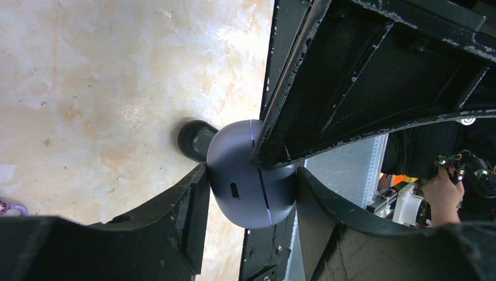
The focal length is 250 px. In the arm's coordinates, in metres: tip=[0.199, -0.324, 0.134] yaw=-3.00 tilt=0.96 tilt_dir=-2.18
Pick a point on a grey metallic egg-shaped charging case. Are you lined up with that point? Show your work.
Grey metallic egg-shaped charging case: at (254, 191)
Going straight down, the gripper lands at: (252, 173)
Gap right in the picture ≈ -0.013 m
Gap up in the picture ≈ -0.002 m
Picture right, in the arm's axes = (cos(yaw), sin(yaw)) = (cos(-3.00), sin(-3.00)) = (-0.990, -0.141)
Picture up, in the arm's axes = (-sin(yaw), cos(yaw)) = (0.141, -0.990)
Move = gap right × picture right + gap up × picture up = -0.013 × (-0.990, -0.141) + (-0.002) × (0.141, -0.990) = (0.013, 0.004) m
Target = tip + move = (0.199, -0.324) + (0.013, 0.004) = (0.212, -0.320) m
Length of the move = √(0.013² + 0.004²) = 0.014 m
Lined up (within 0.02 m)? 0.014 < 0.02, so yes
